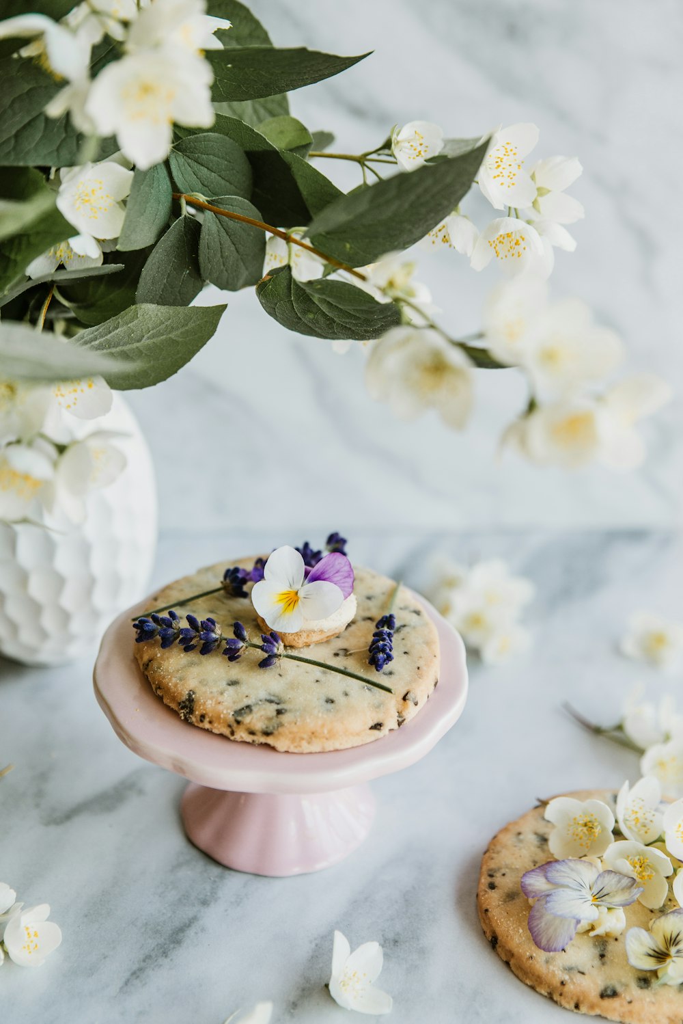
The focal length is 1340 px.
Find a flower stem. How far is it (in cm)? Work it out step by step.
Position in the image: (269, 230)
Edge pixels: (173, 193), (365, 277)
Apparent span = sqrt((365 - 173)^2 + (277 - 193)^2) = 210 px
True span ≈ 5.3 cm
Depth = focal length * true span / apparent span = 1340 * 5.3 / 210 = 33.8 cm
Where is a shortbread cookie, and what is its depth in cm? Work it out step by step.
Position in the image: (296, 684)
Edge pixels: (140, 666), (438, 675)
Apparent span = sqrt((438 - 140)^2 + (675 - 666)^2) = 298 px
True span ≈ 8.2 cm
Depth = focal length * true span / apparent span = 1340 * 8.2 / 298 = 36.9 cm
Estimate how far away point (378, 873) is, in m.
0.400
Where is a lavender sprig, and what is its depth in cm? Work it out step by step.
Position in the image: (233, 644)
Edge pixels: (135, 622), (393, 691)
Apparent span = sqrt((393 - 135)^2 + (691 - 622)^2) = 267 px
True span ≈ 7.5 cm
Depth = focal length * true span / apparent span = 1340 * 7.5 / 267 = 37.6 cm
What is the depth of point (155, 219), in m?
0.335
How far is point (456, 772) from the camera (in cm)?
44.3
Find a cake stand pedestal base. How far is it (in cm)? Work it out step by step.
Position in the image: (277, 828)
Edge pixels: (185, 828), (369, 828)
Apparent span = 369 - 185 = 184 px
True span ≈ 5.5 cm
Depth = focal length * true span / apparent span = 1340 * 5.5 / 184 = 40.1 cm
